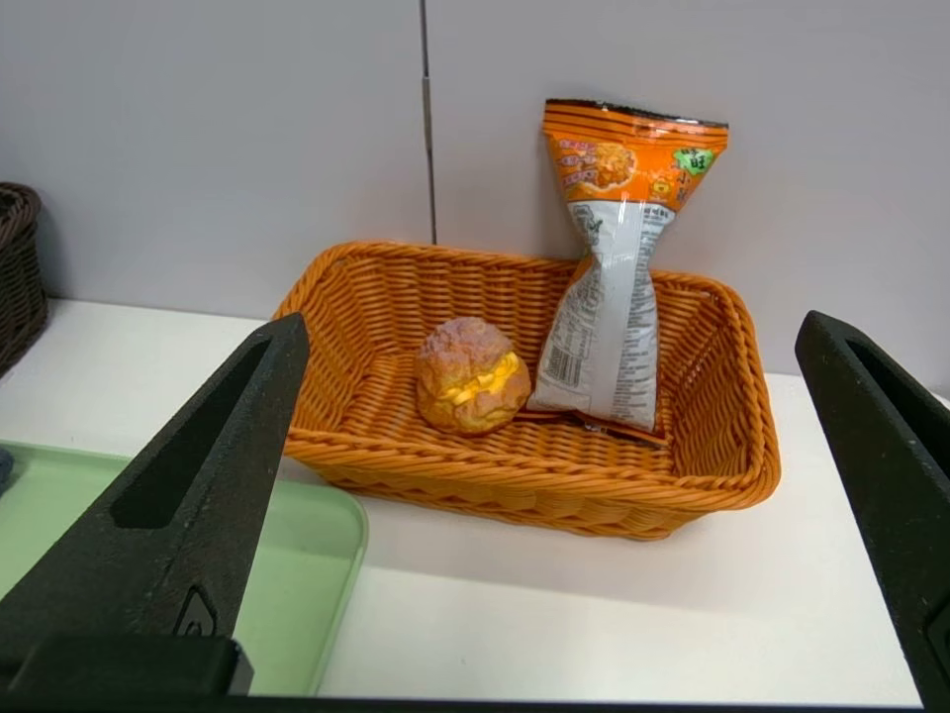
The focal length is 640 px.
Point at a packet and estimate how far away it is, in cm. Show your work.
Position in the image: (617, 278)
Edge pixels: (586, 416), (638, 110)
Apparent size = √((638 - 586)² + (416 - 110)²) = 310 px
Real size ≈ 18.8 cm
Distance = focal length × real size / apparent size = 640 × 18.8 / 310 = 38.8 cm
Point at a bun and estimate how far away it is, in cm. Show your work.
Position in the image: (471, 377)
Edge pixels: (474, 317), (474, 435)
Apparent size = 435 - 317 = 118 px
Real size ≈ 7.7 cm
Distance = focal length × real size / apparent size = 640 × 7.7 / 118 = 41.8 cm
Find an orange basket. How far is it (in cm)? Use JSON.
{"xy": [716, 484], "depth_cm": 30.8}
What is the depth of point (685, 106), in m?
0.378
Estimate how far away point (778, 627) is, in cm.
34.9
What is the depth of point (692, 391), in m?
0.436
